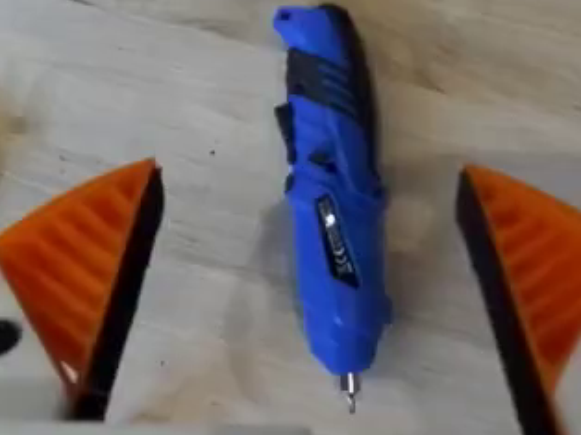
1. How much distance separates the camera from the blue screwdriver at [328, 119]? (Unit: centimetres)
36.6 cm
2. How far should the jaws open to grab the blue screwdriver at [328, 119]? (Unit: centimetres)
5.0 cm
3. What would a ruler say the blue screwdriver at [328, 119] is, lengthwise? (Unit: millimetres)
218 mm
